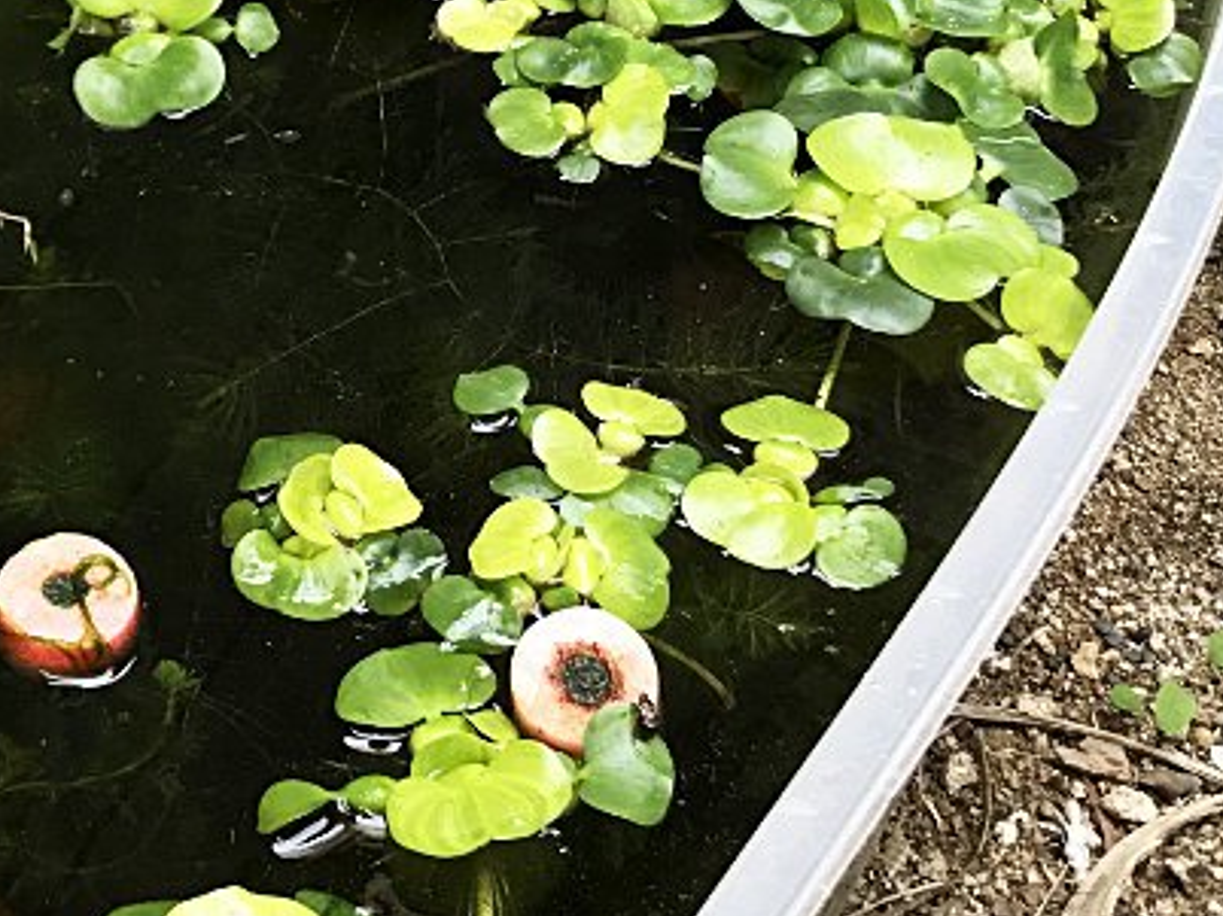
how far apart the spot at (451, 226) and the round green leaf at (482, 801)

about 0.256 m

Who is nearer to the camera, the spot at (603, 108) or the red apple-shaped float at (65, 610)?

the red apple-shaped float at (65, 610)

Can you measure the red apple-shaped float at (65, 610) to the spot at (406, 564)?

about 0.106 m

